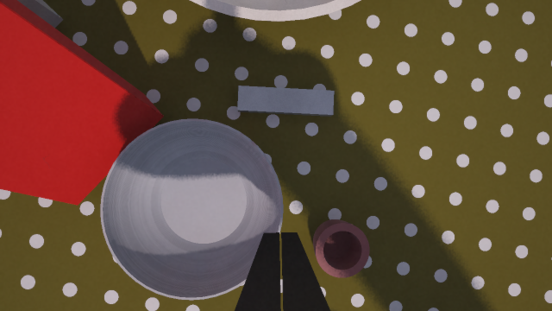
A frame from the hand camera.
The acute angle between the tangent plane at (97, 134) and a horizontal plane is 60 deg.
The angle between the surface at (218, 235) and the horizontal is 1 deg.
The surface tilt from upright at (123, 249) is 20 deg.
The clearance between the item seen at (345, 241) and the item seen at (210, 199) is 3 cm.
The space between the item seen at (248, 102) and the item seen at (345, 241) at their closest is 7 cm.
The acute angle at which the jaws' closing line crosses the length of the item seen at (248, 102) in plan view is 4 deg.
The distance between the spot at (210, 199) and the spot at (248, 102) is 7 cm.
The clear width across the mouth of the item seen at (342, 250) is 2 cm.
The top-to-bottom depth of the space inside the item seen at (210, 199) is 3 cm.
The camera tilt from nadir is 3 deg.
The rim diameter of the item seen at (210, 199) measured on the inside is 9 cm.
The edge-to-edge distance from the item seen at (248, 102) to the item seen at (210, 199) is 2 cm.
